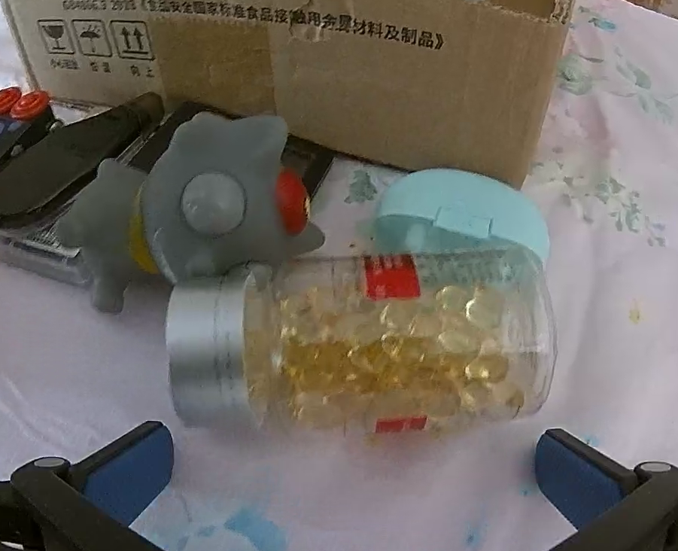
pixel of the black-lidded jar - Not in this picture.
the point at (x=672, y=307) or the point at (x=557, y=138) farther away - The point at (x=557, y=138).
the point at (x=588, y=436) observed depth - 149 mm.
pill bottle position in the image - (x=368, y=342)
